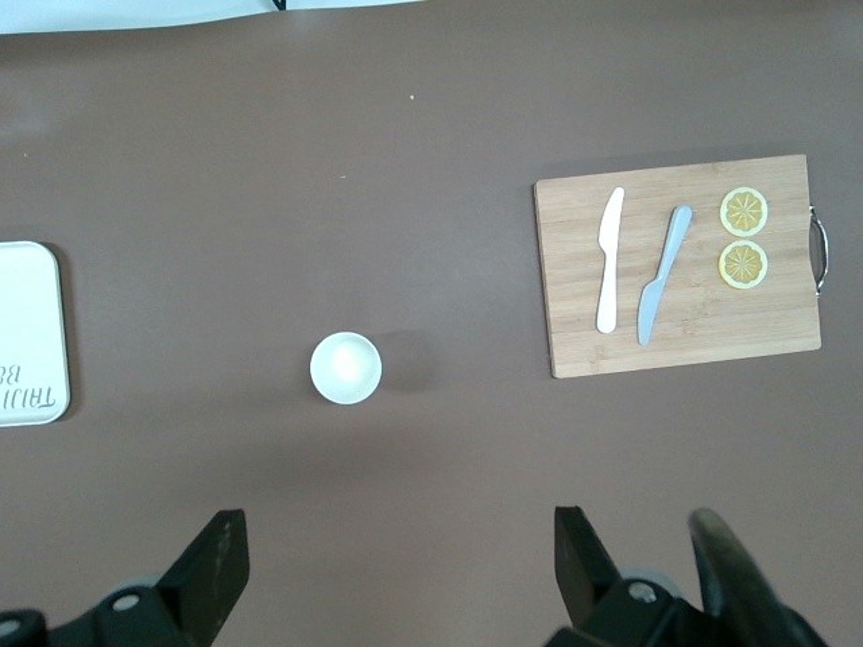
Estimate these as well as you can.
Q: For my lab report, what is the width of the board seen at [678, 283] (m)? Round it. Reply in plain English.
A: Edge to edge, the board seen at [678, 283] spans 0.32m.
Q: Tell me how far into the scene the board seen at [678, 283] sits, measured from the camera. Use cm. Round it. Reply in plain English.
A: In camera coordinates, the board seen at [678, 283] has a depth of 62cm.
